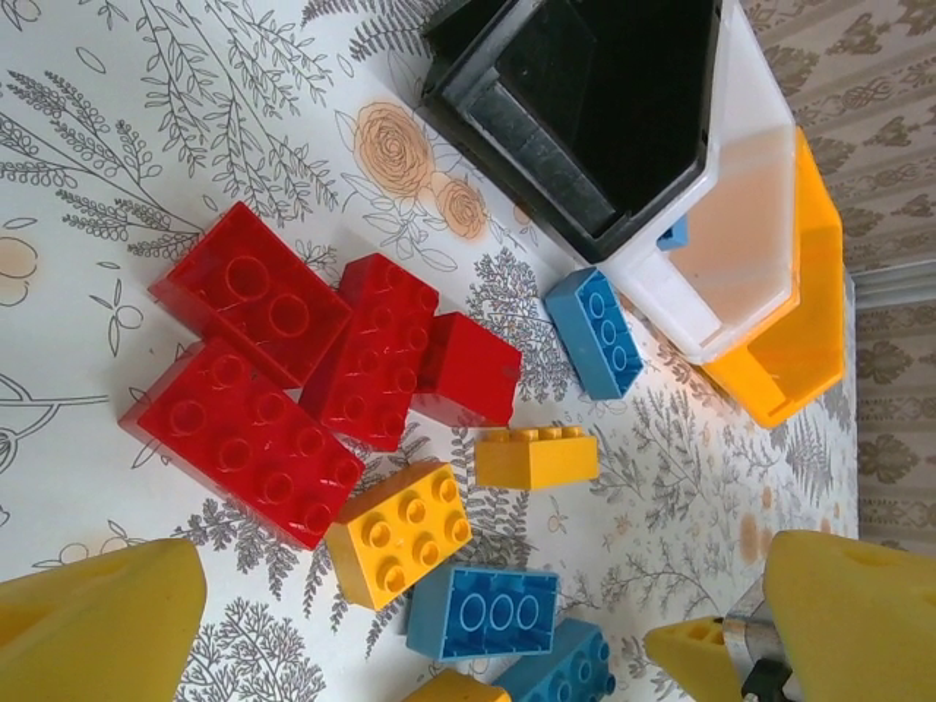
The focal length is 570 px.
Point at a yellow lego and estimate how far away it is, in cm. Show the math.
Position in the image: (398, 530)
Endpoints: (335, 570), (459, 501)
Apparent size = √((459 − 335)² + (570 − 501)²) = 142 px
True size ≈ 4.9 cm
Distance = focal length × true size / apparent size = 570 × 4.9 / 142 = 19.7 cm
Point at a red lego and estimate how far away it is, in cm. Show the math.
Position in the image: (242, 288)
Endpoints: (195, 246), (317, 364)
Apparent size = √((317 − 195)² + (364 − 246)²) = 170 px
True size ≈ 4.7 cm
Distance = focal length × true size / apparent size = 570 × 4.7 / 170 = 15.8 cm
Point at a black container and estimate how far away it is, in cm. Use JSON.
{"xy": [576, 103], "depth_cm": 33.3}
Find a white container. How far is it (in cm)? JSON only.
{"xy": [726, 255], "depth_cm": 37.0}
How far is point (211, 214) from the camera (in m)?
0.18
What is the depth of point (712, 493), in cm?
41.5
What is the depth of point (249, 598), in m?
0.17
